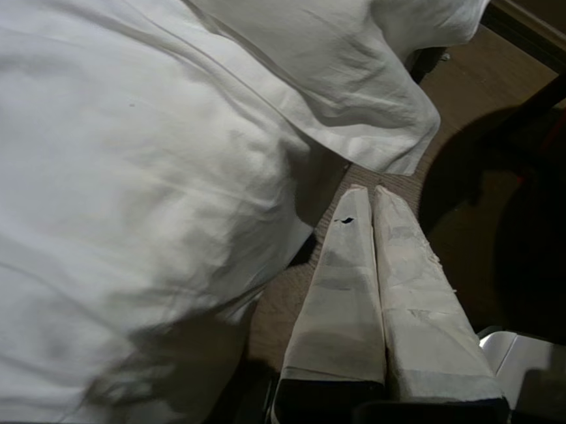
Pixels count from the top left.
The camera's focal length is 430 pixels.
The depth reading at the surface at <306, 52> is 21.0 centimeters.
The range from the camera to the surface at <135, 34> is 22.0 centimeters.
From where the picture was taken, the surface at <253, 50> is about 22.3 centimeters away.
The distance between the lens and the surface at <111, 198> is 21.3 centimeters.
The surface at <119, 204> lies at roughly 21.4 centimeters from the camera.
